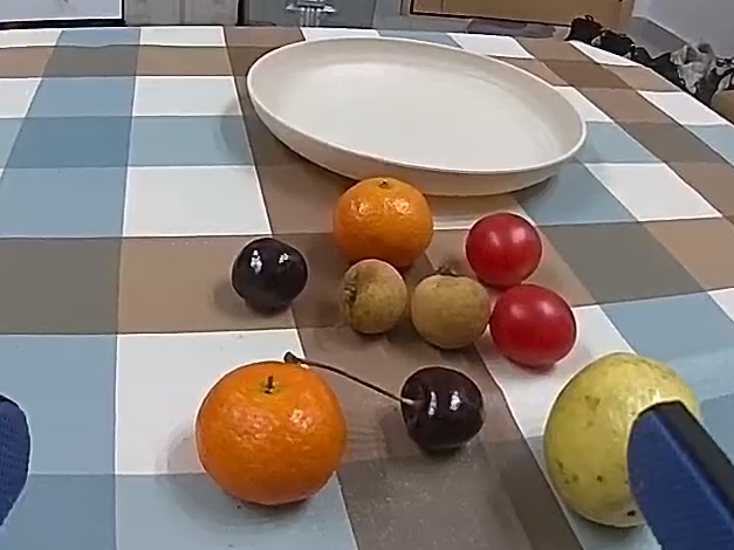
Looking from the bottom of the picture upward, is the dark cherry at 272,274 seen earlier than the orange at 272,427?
No.
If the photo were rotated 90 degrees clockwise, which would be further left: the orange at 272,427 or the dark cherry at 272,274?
The orange.
